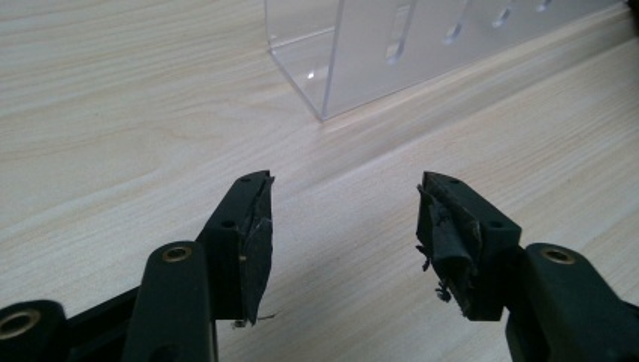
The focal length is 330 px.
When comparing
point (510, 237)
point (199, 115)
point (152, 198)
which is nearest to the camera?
point (510, 237)

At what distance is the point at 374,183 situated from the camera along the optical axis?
162mm

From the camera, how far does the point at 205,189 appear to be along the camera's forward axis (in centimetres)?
15.2

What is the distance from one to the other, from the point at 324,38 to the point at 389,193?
0.115 metres

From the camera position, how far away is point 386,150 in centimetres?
17.4

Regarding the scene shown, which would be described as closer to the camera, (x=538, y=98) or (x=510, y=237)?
(x=510, y=237)

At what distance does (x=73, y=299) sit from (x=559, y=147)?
0.250 metres

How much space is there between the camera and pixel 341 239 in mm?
146

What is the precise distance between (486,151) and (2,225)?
0.230m

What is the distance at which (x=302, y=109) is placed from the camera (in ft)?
0.597

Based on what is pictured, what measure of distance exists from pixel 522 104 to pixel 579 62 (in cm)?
7.5

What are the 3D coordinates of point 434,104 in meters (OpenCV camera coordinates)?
(0.068, -0.045, 0.194)

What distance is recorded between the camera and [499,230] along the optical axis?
0.071m

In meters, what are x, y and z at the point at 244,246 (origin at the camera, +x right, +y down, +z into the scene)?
(-0.017, 0.015, 0.074)

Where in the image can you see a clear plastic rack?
(362, 53)

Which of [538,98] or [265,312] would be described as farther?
[538,98]

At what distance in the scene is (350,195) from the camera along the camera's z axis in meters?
0.157

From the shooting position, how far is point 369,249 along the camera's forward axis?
144mm
